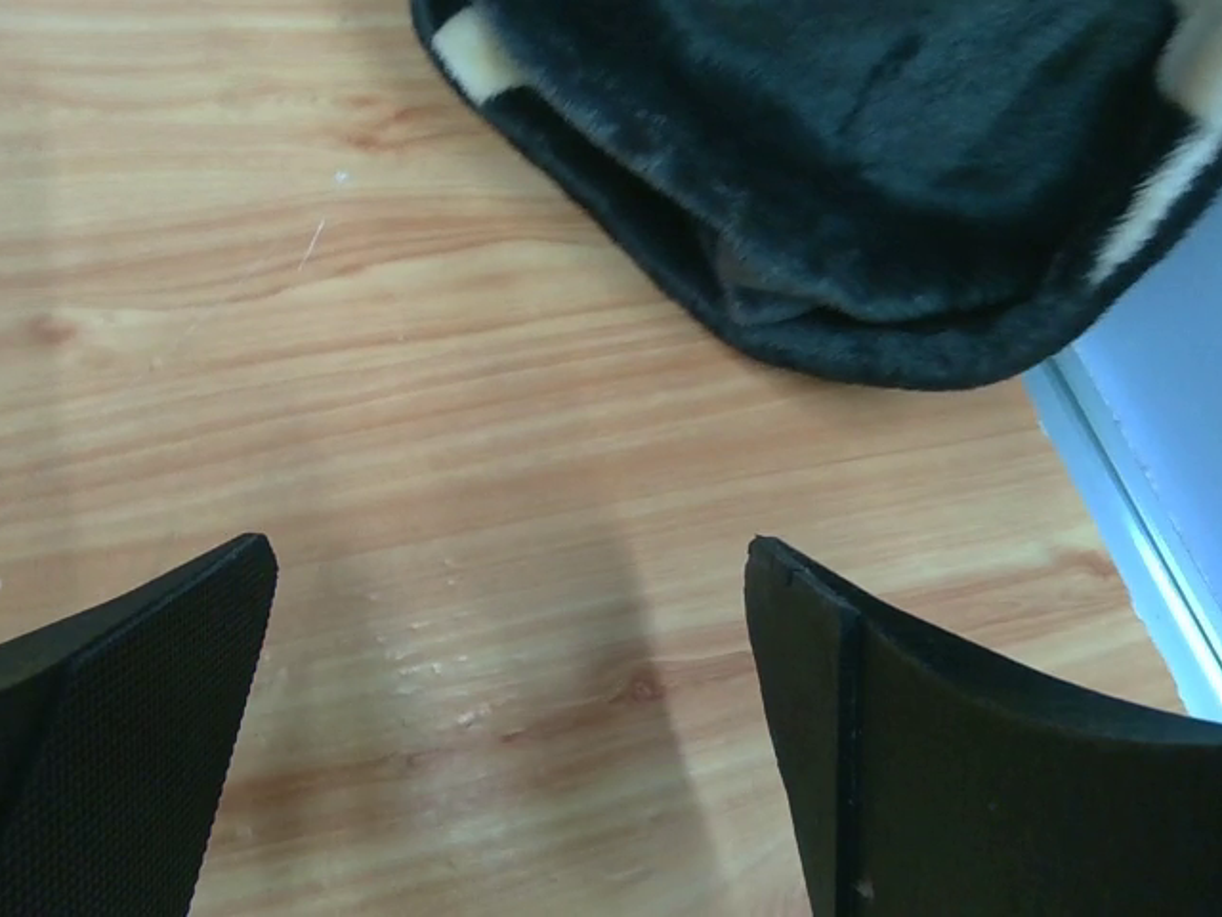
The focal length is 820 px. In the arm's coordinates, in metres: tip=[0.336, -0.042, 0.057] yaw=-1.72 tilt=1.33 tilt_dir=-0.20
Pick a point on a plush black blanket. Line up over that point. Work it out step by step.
Plush black blanket: pixel (827, 172)
Where the gripper would land: (476, 618)
Offset right in the picture ~ 0.067 m
Offset up in the picture ~ 0.090 m
Picture right, in the arm's axes = (cos(yaw), sin(yaw)) = (cos(-1.72), sin(-1.72)) = (-0.149, -0.989)
Picture up, in the arm's axes = (-sin(yaw), cos(yaw)) = (0.989, -0.149)
Move = offset right * picture right + offset up * picture up = 0.067 * (-0.149, -0.989) + 0.090 * (0.989, -0.149) = (0.079, -0.080) m
Target = tip + move = (0.336, -0.042) + (0.079, -0.080) = (0.415, -0.122) m
Length of the move = sqrt(0.079**2 + (-0.080)**2) = 0.112 m
Lined up before the move (within 0.02 m)? 0.112 >= 0.02, so no
